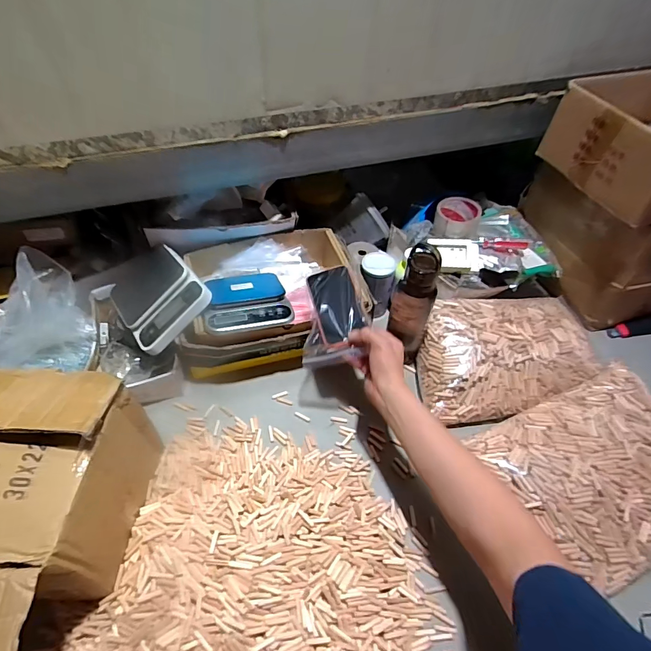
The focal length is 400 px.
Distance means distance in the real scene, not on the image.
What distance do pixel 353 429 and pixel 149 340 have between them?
370 millimetres

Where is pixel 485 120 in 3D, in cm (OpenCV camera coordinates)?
(31.5, -40.4, 82.3)

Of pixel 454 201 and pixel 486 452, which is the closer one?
pixel 486 452

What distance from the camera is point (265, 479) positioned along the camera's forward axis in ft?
1.989

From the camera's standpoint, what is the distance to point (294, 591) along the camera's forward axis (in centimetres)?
48.9

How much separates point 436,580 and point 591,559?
0.680 ft

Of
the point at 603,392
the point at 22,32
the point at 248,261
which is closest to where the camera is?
the point at 22,32

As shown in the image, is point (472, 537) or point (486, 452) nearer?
point (472, 537)

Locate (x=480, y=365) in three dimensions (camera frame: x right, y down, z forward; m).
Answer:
(0.263, 0.070, 0.691)

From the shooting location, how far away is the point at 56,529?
0.391 meters

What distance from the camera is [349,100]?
0.696 m

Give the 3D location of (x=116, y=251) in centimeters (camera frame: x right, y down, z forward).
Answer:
(-44.7, -15.7, 85.8)

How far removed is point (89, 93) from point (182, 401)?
479mm

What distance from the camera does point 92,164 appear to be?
0.609 m

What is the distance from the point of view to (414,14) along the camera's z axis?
64.8 centimetres

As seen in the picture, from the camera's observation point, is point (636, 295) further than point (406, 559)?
Yes

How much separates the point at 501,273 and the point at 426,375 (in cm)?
28.5

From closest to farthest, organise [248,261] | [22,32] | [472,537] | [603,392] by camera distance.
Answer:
[472,537]
[22,32]
[603,392]
[248,261]

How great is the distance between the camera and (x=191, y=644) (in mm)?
434

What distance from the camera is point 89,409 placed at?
0.448 metres

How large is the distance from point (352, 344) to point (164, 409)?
1.162 feet

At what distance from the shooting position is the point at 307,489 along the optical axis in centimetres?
59.4

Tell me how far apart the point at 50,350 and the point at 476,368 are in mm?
725
